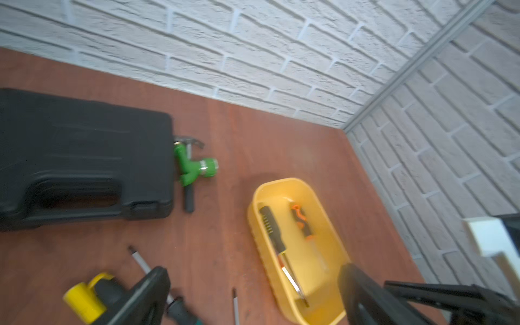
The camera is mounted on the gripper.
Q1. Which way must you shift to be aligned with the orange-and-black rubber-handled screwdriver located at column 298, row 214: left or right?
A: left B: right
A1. B: right

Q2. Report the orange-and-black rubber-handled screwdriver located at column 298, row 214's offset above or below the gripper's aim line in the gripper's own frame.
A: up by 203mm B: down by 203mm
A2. B: down by 203mm

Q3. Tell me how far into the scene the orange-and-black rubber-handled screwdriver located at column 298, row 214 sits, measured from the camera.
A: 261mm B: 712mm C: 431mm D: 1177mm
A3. C: 431mm

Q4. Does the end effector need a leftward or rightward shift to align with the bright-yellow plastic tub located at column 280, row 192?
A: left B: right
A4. B: right

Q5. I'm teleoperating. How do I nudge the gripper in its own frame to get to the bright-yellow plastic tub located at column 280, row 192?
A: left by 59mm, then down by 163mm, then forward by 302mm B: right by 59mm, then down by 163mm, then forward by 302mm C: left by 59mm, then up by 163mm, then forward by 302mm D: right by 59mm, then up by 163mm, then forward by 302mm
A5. B: right by 59mm, then down by 163mm, then forward by 302mm

